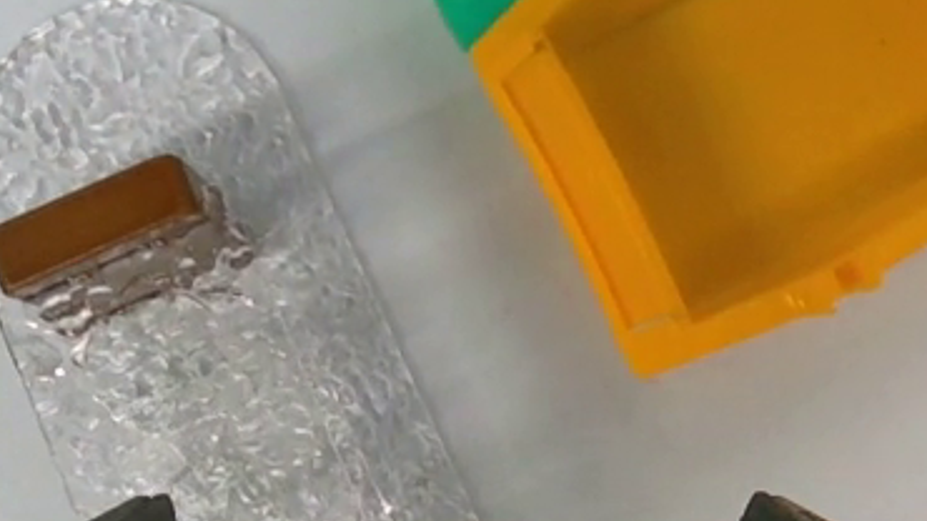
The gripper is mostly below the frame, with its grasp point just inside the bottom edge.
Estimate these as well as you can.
Identify the one nearer the gripper fingertips: the yellow bin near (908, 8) or the brown block near (139, 204). -> The brown block
